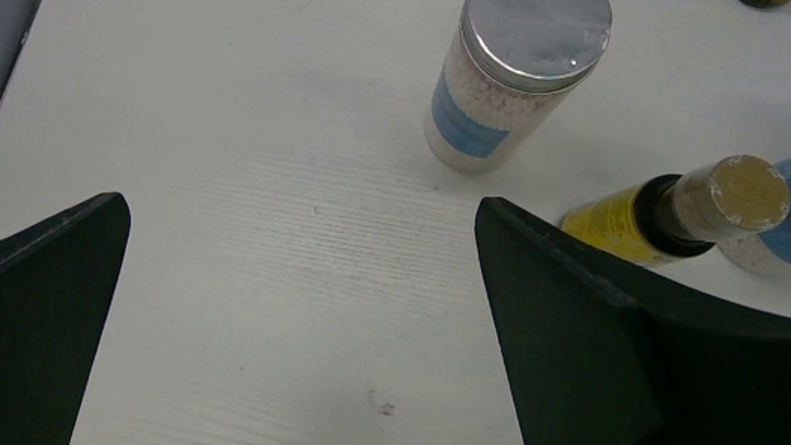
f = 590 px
Is the tan-capped yellow bottle located at [668, 220] less than 310 mm away from the gripper tips or not?
Yes.
What side-to-side motion aligns the claw with the tan cap (millimetres)? Use signs: + is right.
+146
Looking down the gripper's axis, how far ahead of the tips is the tan cap (millimetres)?
31
